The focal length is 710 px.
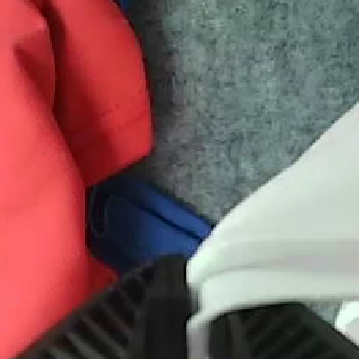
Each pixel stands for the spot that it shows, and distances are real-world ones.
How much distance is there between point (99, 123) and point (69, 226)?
0.115 ft

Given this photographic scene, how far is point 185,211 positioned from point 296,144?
43mm

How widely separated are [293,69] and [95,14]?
6.4 cm

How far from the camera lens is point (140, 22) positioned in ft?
0.773

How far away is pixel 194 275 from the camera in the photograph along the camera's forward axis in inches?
5.07

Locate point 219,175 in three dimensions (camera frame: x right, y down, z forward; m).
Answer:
(0.013, -0.001, 0.233)

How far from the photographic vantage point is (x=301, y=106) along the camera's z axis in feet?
0.734

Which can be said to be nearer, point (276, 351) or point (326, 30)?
point (276, 351)

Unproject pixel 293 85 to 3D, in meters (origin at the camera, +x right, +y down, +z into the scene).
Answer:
(0.036, -0.030, 0.224)

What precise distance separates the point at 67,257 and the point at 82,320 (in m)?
0.086

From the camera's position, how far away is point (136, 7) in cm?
23.6

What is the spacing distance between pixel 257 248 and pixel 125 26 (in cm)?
10.6

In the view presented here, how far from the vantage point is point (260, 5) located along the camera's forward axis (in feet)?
0.735

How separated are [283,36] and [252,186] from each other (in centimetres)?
4.9

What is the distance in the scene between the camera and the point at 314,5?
0.220 metres

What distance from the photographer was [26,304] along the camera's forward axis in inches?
7.86

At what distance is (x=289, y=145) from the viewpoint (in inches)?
8.89

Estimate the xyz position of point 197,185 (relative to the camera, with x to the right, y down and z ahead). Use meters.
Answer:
(0.006, 0.002, 0.236)

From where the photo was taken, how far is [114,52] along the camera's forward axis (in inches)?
8.38
